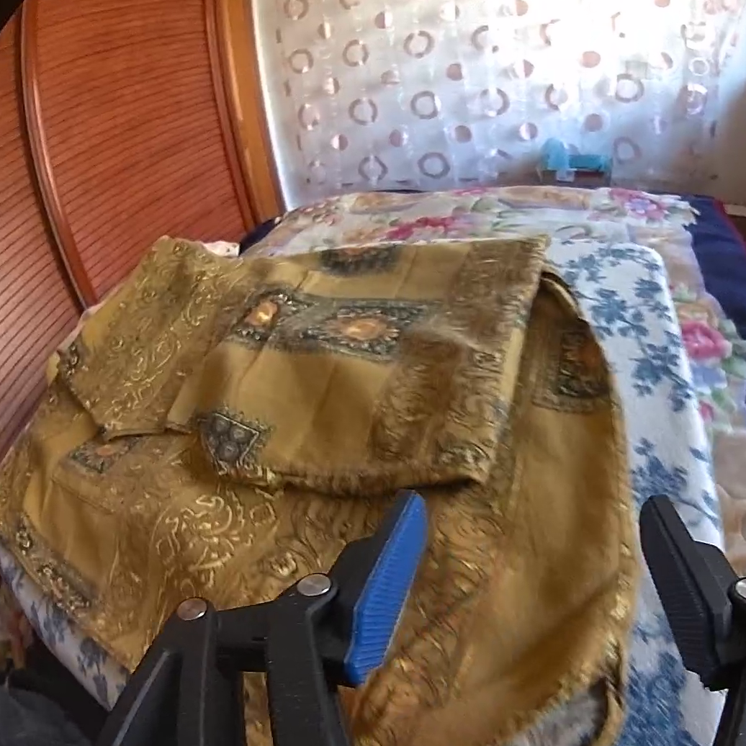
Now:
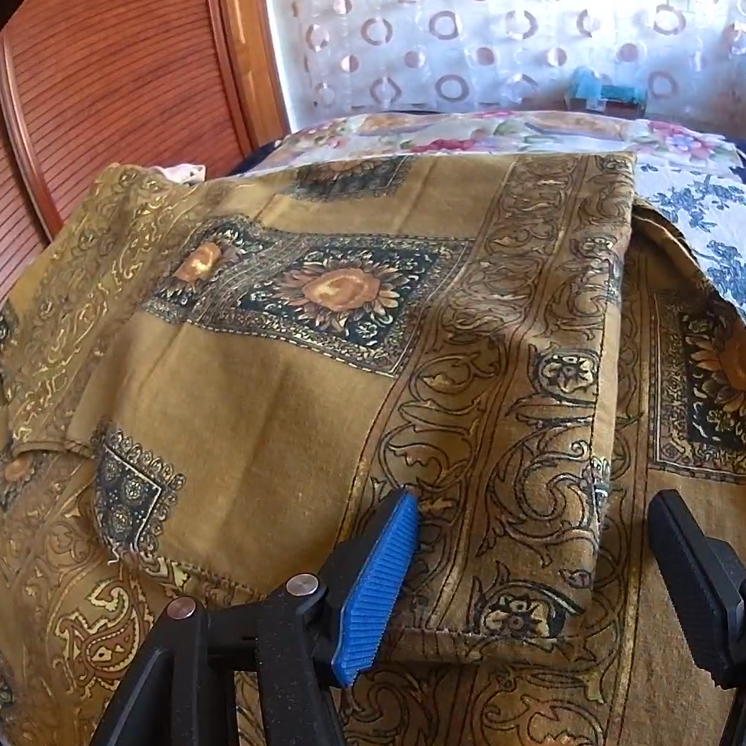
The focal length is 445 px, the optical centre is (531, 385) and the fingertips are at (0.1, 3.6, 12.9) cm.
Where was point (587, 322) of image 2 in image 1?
[500, 337]
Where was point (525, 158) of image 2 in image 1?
[476, 245]
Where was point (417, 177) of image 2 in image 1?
[406, 260]
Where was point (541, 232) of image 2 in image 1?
[481, 292]
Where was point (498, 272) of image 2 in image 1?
[455, 316]
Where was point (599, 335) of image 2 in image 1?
[506, 343]
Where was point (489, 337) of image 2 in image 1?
[447, 343]
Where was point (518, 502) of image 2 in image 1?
[460, 407]
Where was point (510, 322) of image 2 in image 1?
[459, 337]
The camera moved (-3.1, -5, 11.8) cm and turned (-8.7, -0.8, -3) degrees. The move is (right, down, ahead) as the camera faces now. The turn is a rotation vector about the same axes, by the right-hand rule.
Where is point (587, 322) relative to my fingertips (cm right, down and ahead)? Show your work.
Match in image 1: (500, 337)
Lens distortion: small
With the camera's turn undone = (500, 337) rotated by (8.7, 0.8, 3) degrees = (510, 266)
Disparity in x = 510 - 587 = -77 px
Pixels from centre = 510 - 531 = -21 px
Depth = (focal length * move right - pixels from centre * move ahead) / disparity = (445 * (-3.1) - (-21) * 11.8) / (-77) = (-1379.5 - (-247.8)) / (-77) = -1131.7 / (-77) = 14.7 cm
Right of the camera = (x - centre x) * depth / focal length = (587 - 531) * 14.7 / 445 = 1.8 cm
Down from the camera = (y - centre y) * depth / focal length = (322 - 385) * 14.7 / 445 = -2.1 cm
Offset = (right, down, depth) - fingertips = (1.8, -2.1, 14.7) - (0.1, 3.6, 12.9) = (1.7, -5.7, 1.8) cm
Would the fingertips close on that exact spot? no
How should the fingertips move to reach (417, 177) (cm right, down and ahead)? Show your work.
Match in image 1: (406, 260)
Lens distortion: too large to triangulate
Depth ≈ 23.5 cm
Right of the camera ≈ -6.7 cm
Down from the camera ≈ -12.2 cm
Offset = (right, down, depth) - fingertips = (-6.7, -12.2, 23.5) - (0.1, 3.6, 12.9) = (-6.8, -15.8, 10.6) cm
Would the fingertips close on that exact spot? no
